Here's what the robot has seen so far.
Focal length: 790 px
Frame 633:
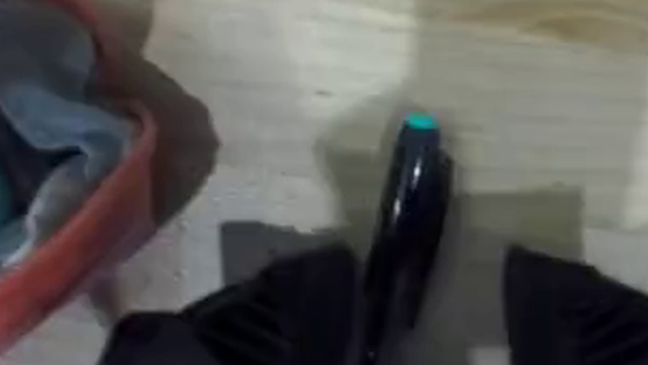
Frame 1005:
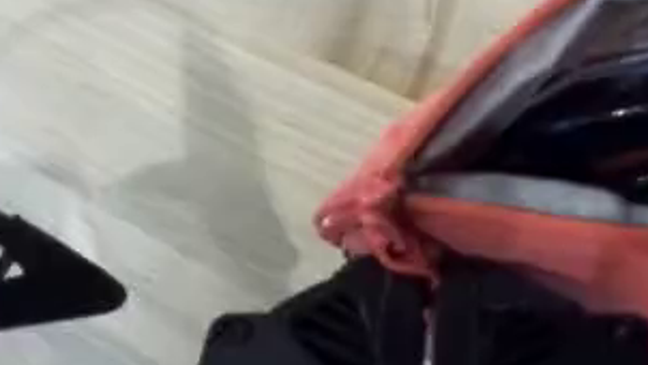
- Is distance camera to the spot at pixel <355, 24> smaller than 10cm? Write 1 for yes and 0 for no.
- 0
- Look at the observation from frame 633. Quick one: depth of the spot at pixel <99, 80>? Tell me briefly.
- Close to 20.0cm.
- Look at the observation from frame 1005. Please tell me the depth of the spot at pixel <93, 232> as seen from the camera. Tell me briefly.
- Depth: 33.4cm.
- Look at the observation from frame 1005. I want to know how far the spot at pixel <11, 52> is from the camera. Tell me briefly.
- 35.3cm.
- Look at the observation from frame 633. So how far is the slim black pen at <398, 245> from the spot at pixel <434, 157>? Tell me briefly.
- Close to 2.4cm.
